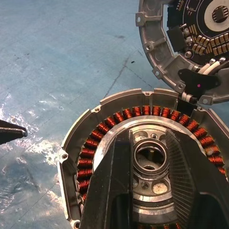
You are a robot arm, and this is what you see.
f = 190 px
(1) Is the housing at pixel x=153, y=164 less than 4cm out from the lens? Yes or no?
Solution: no
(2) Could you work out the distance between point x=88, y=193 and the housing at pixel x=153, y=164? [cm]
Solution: 5.1cm or so.
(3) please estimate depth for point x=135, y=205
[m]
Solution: It's roughly 0.085m from the lens.
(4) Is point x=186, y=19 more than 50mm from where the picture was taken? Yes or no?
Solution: yes
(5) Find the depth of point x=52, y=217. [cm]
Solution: It's roughly 11.2cm from the lens.
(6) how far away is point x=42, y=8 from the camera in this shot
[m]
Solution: That's 0.291m.
